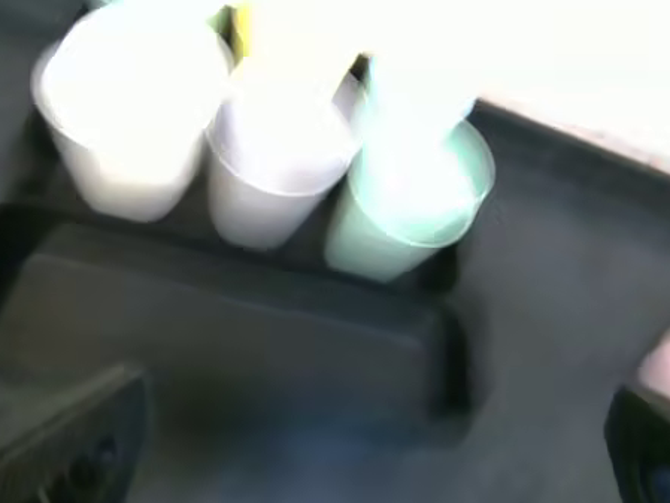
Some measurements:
For my depth test, please say which of the surface at [454, 129] and the surface at [315, 138] is the farther object.
The surface at [454, 129]

Which is farther from the spot the photo was taken from, the surface at [487, 278] or the surface at [261, 312]?
The surface at [487, 278]

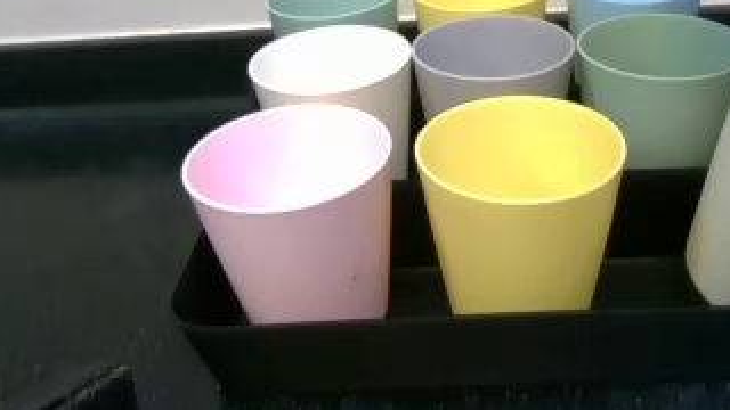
For my depth test, please say which of the surface at [521, 7] and the surface at [320, 126] is the farther object.
The surface at [521, 7]

Which is farther from the spot the photo was taken from, the surface at [293, 406] or the surface at [400, 142]?
The surface at [400, 142]

